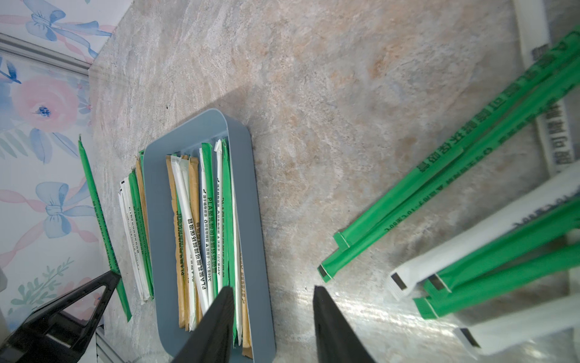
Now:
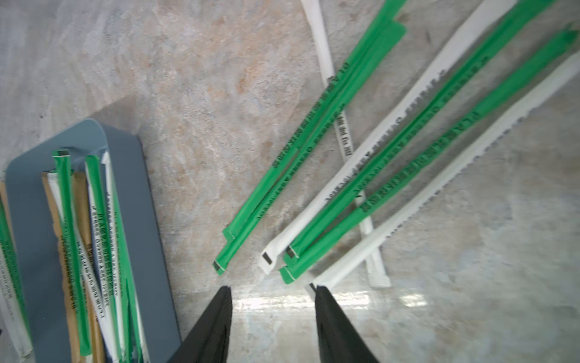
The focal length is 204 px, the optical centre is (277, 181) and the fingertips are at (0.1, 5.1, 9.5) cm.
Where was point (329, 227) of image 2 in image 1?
[511, 263]
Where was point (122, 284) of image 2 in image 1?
[224, 265]
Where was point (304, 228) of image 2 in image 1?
[466, 256]
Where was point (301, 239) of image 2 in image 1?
[458, 270]
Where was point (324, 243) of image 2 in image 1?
[499, 283]
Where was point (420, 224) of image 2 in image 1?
out of view
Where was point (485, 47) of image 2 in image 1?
out of view
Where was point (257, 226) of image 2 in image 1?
[382, 238]
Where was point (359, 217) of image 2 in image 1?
[571, 260]
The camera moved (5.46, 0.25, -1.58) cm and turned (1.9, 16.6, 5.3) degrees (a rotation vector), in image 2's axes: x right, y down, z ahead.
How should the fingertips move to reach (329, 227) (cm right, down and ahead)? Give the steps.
Same point in image 1: (511, 263)
Lens distortion: small
Without the rotation = (511, 263) rotated by (-1.9, -16.6, -5.3) degrees = (412, 236)
Disparity in x = 412 − 329 = 83 px
Pixels from centre = 412 − 277 = 135 px
Depth = (focal length × move right − pixels from centre × move ahead) / disparity = (204 × 5.46 − 135 × (-1.58)) / 83 = (1113.84 − (-213.3)) / 83 = 1327.14 / 83 = 16.0 cm
Right of the camera ≈ 4.0 cm
Down from the camera ≈ 3.3 cm
Offset = (right, down, depth) − fingertips = (4.0, 3.3, 16.0) − (0.1, 5.1, 9.5) = (3.9, -1.8, 6.5) cm
Would the fingertips close on that exact spot? no
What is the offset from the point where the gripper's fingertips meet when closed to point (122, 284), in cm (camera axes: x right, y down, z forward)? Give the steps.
Same point in image 1: (224, 265)
Lens distortion: small
Without the rotation = (224, 265) rotated by (-1.9, -16.6, -5.3) degrees = (162, 292)
Disparity in x = 162 − 122 = 40 px
Pixels from centre = 162 − 277 = -115 px
Depth = (focal length × move right − pixels from centre × move ahead) / disparity = (204 × 5.46 − (-115) × (-1.58)) / 40 = (1113.84 − 181.7) / 40 = 932.14 / 40 = 23.3 cm
Right of the camera ≈ -17.8 cm
Down from the camera ≈ 10.9 cm
Offset = (right, down, depth) − fingertips = (-17.8, 10.9, 23.3) − (0.1, 5.1, 9.5) = (-17.9, 5.8, 13.8) cm
Would the fingertips close on that exact spot? no
